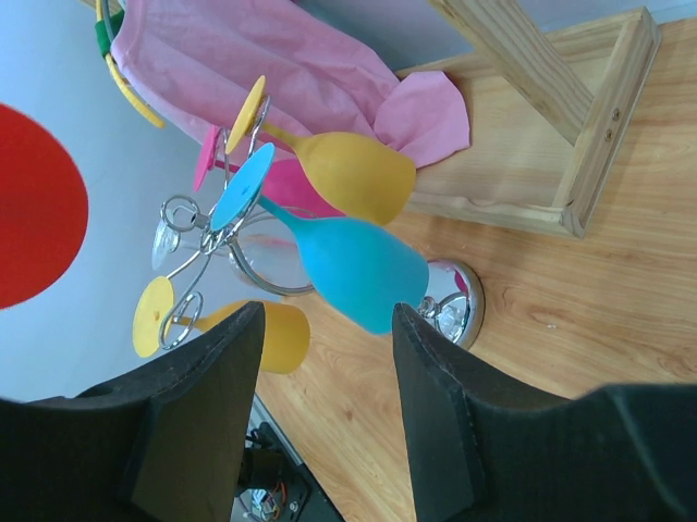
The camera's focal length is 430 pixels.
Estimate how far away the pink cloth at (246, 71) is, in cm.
58.3
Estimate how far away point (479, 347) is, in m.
0.504
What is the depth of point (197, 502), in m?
0.085
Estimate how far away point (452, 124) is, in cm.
64.7
